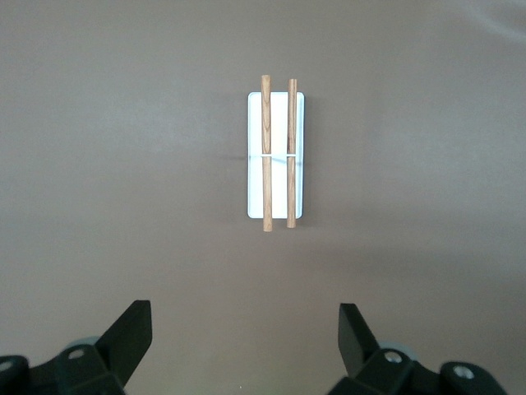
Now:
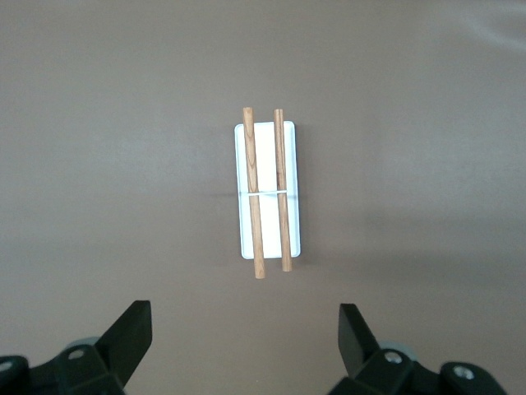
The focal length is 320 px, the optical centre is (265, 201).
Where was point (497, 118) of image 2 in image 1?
[489, 102]
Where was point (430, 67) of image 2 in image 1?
[432, 50]
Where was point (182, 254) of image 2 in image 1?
[192, 211]
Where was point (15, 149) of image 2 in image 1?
[35, 103]
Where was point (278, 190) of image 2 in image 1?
[288, 154]
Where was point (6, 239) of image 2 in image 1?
[25, 189]
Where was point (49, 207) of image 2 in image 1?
[68, 161]
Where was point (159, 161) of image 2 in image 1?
[175, 123]
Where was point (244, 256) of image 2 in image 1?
[250, 215]
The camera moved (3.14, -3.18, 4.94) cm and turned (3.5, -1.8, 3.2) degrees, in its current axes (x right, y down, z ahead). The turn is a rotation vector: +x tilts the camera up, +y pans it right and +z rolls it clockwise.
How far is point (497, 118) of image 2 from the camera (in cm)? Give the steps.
Same point in image 1: (489, 102)
Lens distortion: small
With the camera's turn undone = (489, 102) rotated by (-3.5, 1.8, -3.2) degrees = (495, 109)
Parallax in y = 109 − 118 = -9 px, too small to triangulate
Depth by eye ≈ 55.1 cm
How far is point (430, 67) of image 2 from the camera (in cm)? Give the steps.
Same point in image 1: (432, 50)
Lens distortion: small
With the camera's turn undone = (432, 50) rotated by (-3.5, 1.8, -3.2) degrees = (432, 62)
Parallax in y = 62 − 67 = -5 px, too small to triangulate
Depth by eye ≈ 55.3 cm
